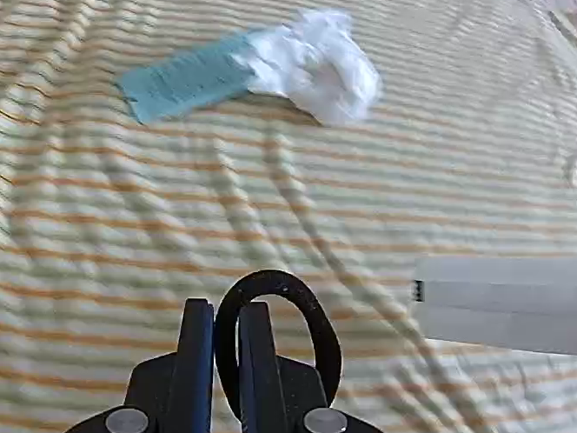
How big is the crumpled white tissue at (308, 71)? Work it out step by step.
Actual span ≈ 6.0 cm
Edges: (286, 25), (335, 125)
Apparent span = √((335 − 286)² + (125 − 25)²) = 111 px
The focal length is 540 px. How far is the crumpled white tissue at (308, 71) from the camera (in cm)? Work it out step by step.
Distance = focal length × actual span / apparent span = 540 × 6.0 / 111 = 29.2 cm
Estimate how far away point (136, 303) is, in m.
0.217
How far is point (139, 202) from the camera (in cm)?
24.3
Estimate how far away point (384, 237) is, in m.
0.261
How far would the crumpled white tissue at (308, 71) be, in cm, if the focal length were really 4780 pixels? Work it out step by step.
Distance = focal length × actual span / apparent span = 4780 × 6.0 / 111 = 258.4 cm
